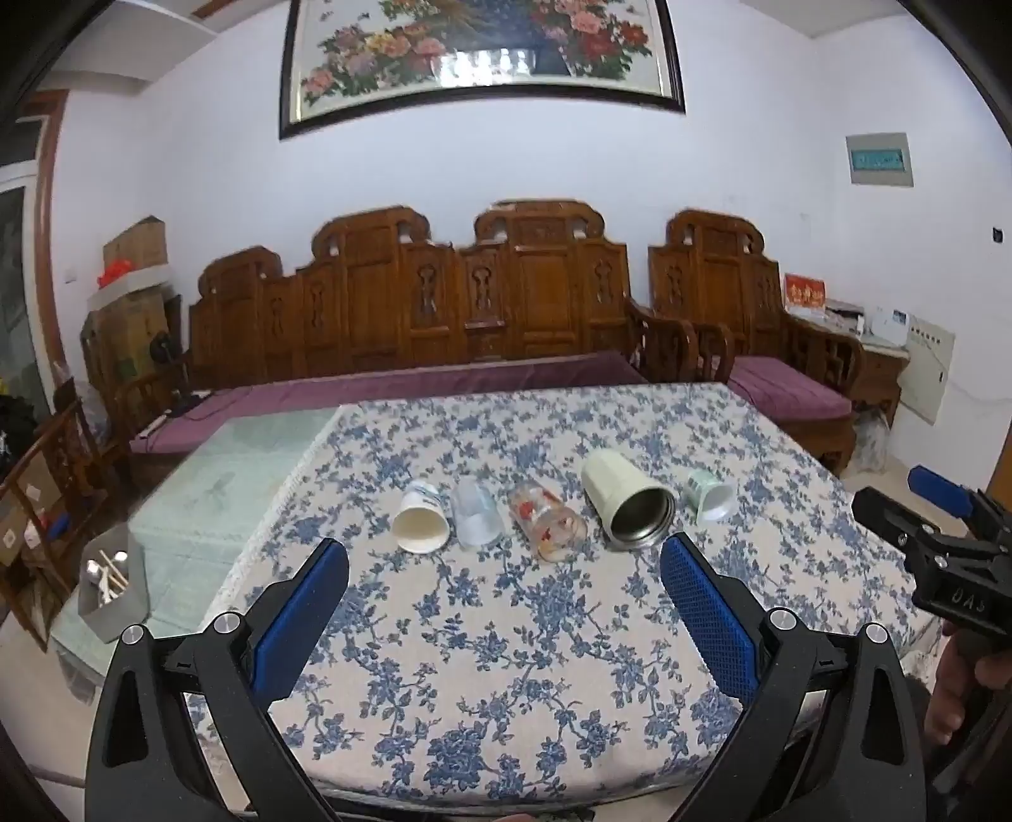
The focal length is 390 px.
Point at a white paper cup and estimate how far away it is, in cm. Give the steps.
Position in the image: (419, 526)
Endpoints: (398, 510), (450, 529)
Size in pixels = √((450 - 398)² + (529 - 510)²) = 55 px
Real size ≈ 6.6 cm
Depth = focal length × real size / size in pixels = 390 × 6.6 / 55 = 46.8 cm
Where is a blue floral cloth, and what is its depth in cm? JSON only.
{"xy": [504, 678], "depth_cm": 30.5}
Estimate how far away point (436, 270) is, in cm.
143.3
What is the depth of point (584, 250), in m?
1.41
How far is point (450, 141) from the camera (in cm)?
125.3
